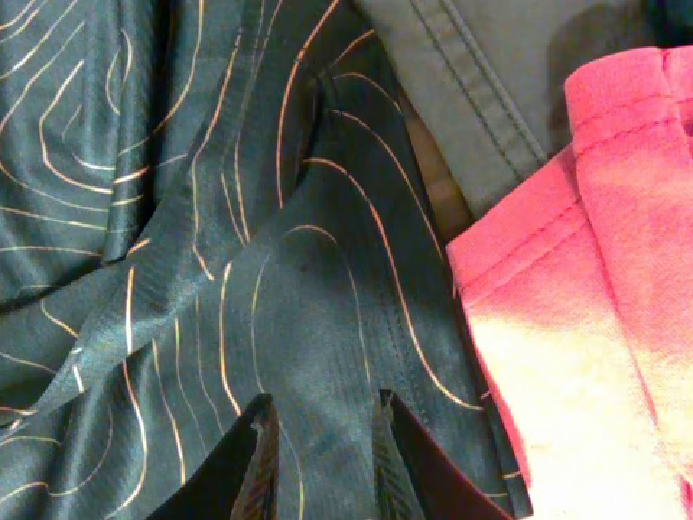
TCP aim correction toward the grey garment @ (471, 72) = right by 4 cm, then up by 6 cm
TCP aim correction toward the red T-shirt @ (646, 289) = right by 8 cm, then up by 2 cm
the grey garment @ (471, 72) range from camera = 13 cm
depth at the red T-shirt @ (646, 289) = 11 cm
